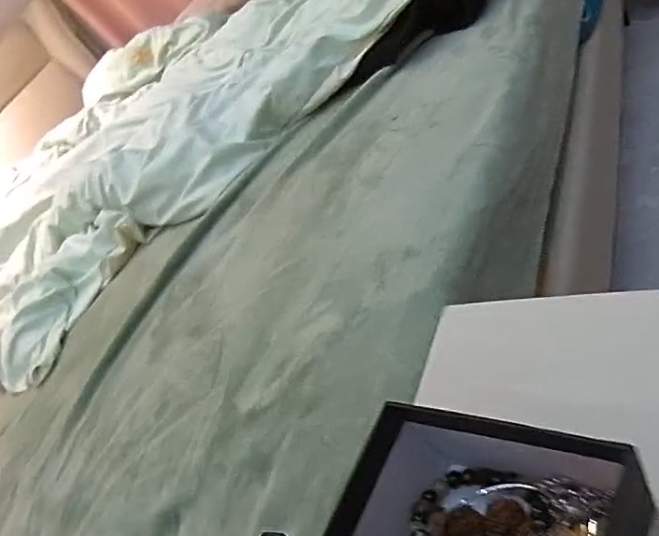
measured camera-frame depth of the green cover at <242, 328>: 45 cm
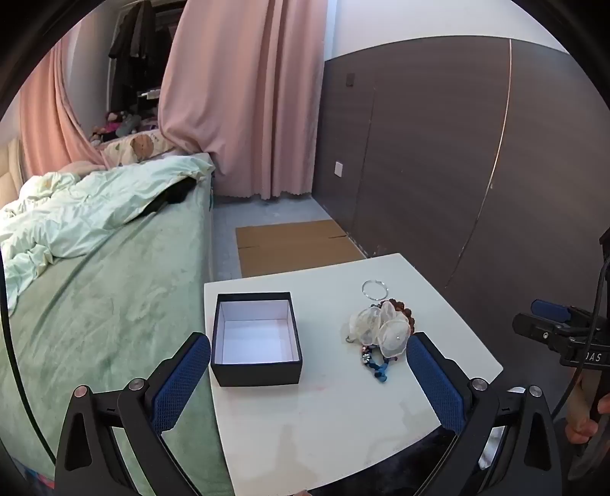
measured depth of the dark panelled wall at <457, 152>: 62 cm
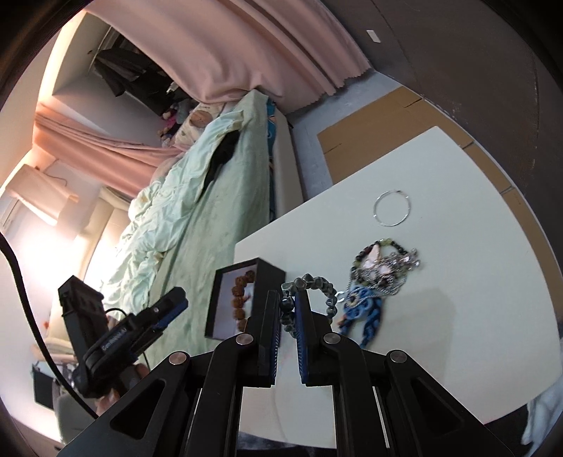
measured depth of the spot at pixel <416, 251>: 20 cm
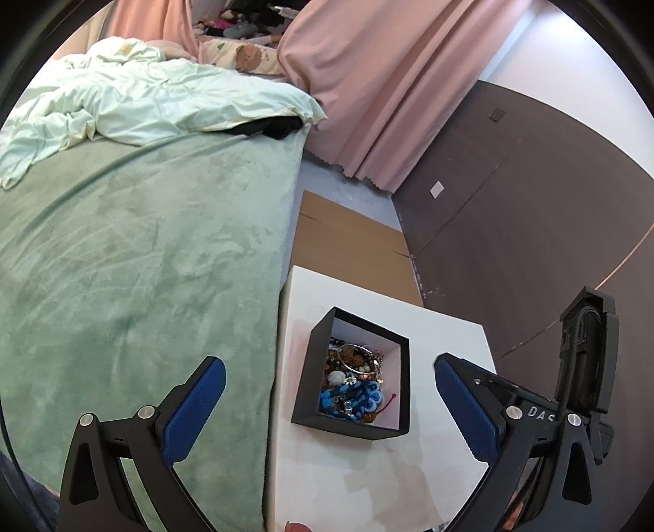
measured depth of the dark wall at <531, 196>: 71 cm
